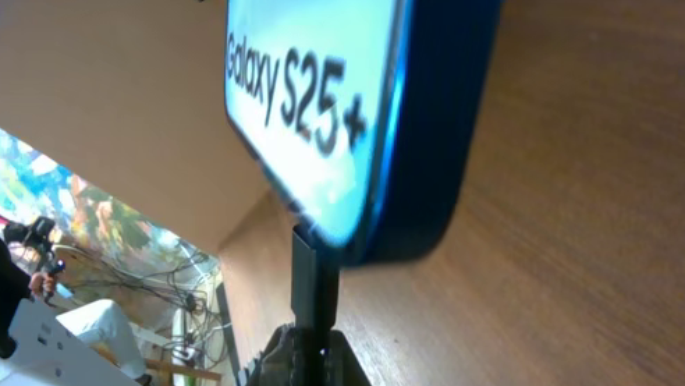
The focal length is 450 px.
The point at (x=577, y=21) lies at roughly 585 millimetres from the camera.
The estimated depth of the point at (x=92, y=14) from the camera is 674 millimetres.
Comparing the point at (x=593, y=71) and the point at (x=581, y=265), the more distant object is the point at (x=593, y=71).
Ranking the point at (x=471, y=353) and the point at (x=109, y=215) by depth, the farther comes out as the point at (x=109, y=215).
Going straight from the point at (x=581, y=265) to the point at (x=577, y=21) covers 343 millimetres.
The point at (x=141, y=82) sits 742 millimetres from the camera.
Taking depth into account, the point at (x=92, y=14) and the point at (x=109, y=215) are 1865 millimetres apart.
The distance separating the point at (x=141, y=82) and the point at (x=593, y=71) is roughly 664 millimetres.
